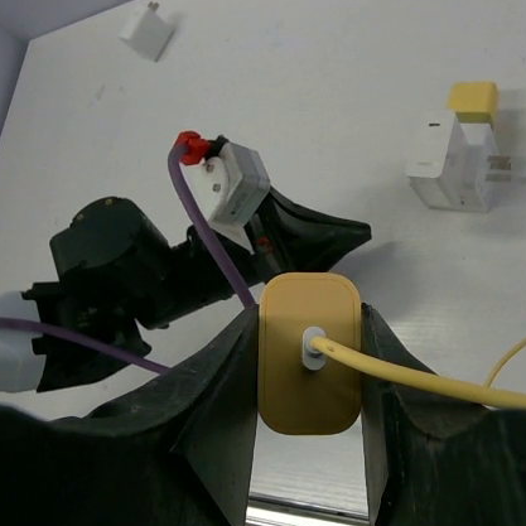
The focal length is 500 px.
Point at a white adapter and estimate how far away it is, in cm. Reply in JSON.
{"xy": [146, 33], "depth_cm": 70.1}
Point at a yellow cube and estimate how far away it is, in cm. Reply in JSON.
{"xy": [472, 99], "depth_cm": 42.8}
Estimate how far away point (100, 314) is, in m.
0.351
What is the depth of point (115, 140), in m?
0.715
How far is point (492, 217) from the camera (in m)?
0.443
